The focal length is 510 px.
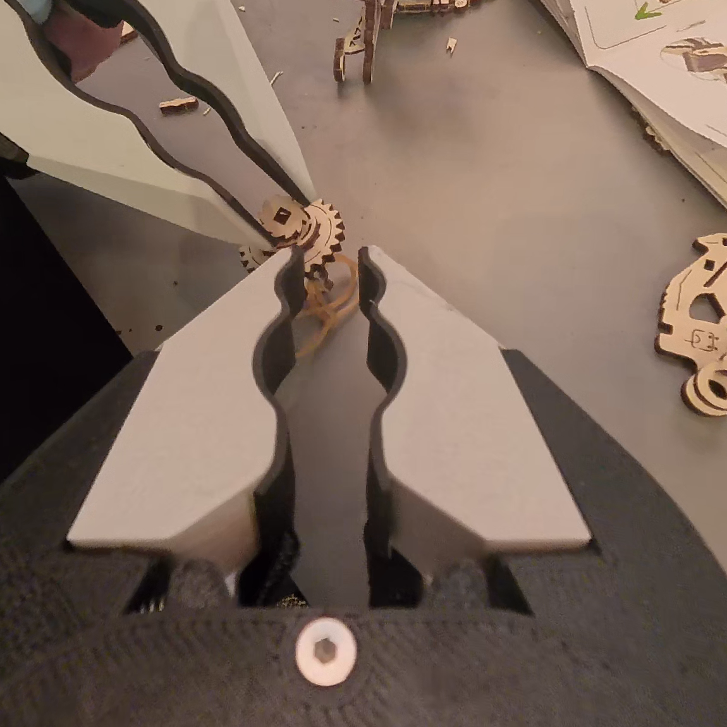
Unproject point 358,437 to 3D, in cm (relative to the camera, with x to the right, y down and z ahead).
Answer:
(-0.3, 2.2, 16.7)

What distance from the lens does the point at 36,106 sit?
0.108 m

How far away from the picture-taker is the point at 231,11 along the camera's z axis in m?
0.117

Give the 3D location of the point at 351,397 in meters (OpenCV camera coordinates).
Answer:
(-0.006, 0.010, 0.172)

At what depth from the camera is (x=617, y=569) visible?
6.6 cm

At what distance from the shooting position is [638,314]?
0.170 m

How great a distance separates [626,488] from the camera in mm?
75

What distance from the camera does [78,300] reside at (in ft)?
0.679

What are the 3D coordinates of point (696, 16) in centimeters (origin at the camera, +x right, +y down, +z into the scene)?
(13.7, -14.6, 20.4)

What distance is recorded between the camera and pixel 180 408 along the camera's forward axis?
8.1 centimetres

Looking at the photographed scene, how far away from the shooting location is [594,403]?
163mm

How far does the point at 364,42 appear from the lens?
209 millimetres
